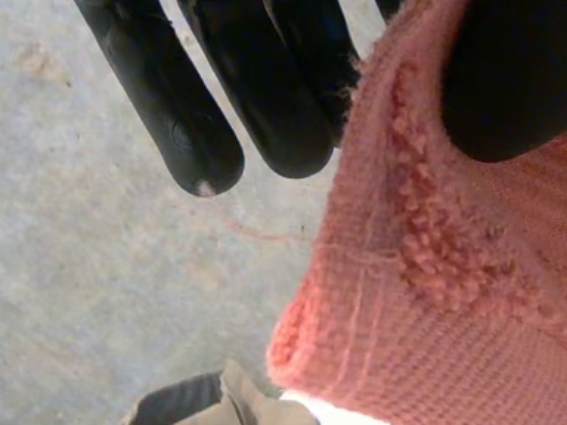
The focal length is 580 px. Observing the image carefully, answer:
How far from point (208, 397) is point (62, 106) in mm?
311

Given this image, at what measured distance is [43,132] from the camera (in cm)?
59.0

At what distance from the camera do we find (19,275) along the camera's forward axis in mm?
603

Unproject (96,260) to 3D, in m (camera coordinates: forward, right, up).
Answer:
(0.611, -0.184, -0.047)

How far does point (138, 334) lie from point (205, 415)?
0.178 meters

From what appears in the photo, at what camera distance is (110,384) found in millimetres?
629

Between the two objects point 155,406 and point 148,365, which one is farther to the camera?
point 148,365

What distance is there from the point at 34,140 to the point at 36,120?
0.066ft

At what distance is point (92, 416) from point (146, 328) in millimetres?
105

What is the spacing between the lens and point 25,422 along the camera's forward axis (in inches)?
24.52

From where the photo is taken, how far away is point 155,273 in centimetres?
62.1

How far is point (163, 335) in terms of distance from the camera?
2.067 feet

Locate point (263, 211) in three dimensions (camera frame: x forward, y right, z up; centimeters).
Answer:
(62.9, -2.0, 0.1)

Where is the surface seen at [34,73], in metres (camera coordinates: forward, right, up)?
(0.582, -0.236, 0.135)

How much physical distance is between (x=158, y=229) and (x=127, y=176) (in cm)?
6.2

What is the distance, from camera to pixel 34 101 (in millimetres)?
585

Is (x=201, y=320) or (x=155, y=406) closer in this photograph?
(x=155, y=406)

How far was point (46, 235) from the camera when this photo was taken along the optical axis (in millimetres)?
602

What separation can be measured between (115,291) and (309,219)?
0.211 meters

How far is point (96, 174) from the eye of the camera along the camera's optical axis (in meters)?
0.601
